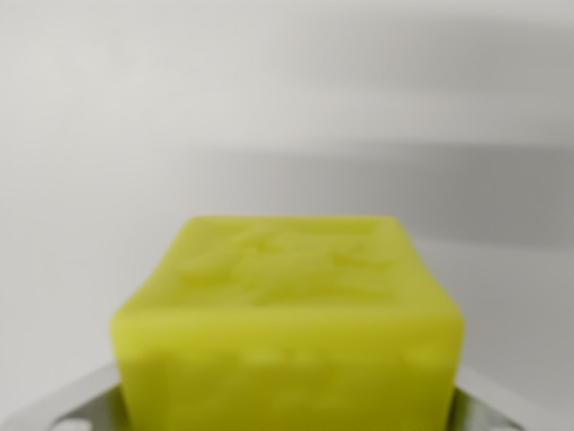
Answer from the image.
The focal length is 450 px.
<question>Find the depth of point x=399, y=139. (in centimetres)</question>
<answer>About 25.9 centimetres.</answer>
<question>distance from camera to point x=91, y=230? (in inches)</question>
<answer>Estimated at 11.0 inches.</answer>
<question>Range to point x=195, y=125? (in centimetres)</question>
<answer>It's about 26.1 centimetres away.</answer>
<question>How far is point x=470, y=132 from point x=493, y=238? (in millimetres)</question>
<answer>The distance is about 65 millimetres.</answer>
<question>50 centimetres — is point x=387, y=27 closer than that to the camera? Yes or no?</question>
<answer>yes</answer>
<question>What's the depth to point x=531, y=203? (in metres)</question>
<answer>The depth is 0.266 metres.</answer>
